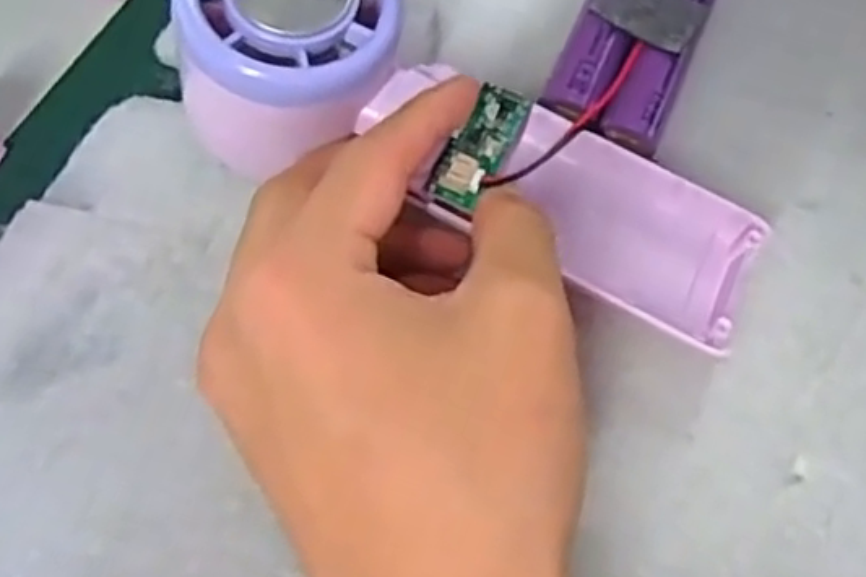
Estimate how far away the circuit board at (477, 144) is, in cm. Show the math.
Opposite edges: (513, 92), (442, 208)
Physical size ≈ 3.6 cm
Size in the image = sqrt((513 - 442)^2 + (208 - 92)^2) = 136 px
Focal length ≈ 980 px
Distance from the camera = focal length * physical size / size in the image = 980 * 3.6 / 136 = 25.9 cm
